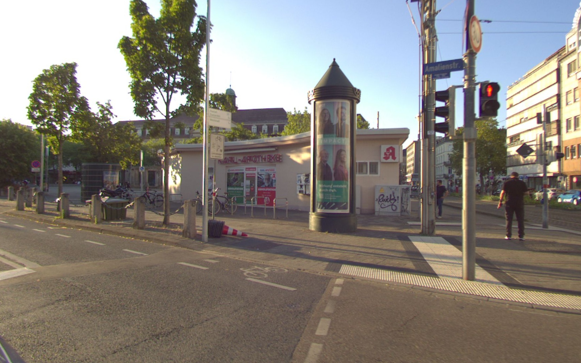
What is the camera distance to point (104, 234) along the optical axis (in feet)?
35.7

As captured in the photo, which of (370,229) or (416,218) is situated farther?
(416,218)

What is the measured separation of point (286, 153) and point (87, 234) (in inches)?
445

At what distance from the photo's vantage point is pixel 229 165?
22.7m

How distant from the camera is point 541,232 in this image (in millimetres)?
10384

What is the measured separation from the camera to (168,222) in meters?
11.7

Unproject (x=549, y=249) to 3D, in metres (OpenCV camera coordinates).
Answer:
(5.62, 1.43, 7.84)

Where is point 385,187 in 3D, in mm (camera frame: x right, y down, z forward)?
(4417, 276, 16380)

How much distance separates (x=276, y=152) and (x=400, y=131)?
7.10 metres

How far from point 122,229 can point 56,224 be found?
447 cm

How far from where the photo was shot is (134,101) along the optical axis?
11.3 metres

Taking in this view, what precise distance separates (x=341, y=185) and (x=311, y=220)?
120 inches

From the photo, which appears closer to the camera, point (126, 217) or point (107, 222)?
point (107, 222)

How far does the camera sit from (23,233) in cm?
1066

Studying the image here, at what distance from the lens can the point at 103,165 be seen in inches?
922

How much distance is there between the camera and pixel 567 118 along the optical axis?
44385 mm

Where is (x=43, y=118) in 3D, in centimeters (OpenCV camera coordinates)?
(-1159, -289, 1603)

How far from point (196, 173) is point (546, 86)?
49943 millimetres

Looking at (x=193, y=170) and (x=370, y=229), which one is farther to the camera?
(x=193, y=170)

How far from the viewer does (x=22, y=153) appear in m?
33.6

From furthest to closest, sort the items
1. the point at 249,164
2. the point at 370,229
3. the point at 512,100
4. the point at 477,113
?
the point at 512,100 → the point at 249,164 → the point at 370,229 → the point at 477,113

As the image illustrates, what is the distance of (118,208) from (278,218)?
5.89 metres

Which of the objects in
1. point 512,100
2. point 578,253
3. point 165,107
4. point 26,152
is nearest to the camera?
point 578,253
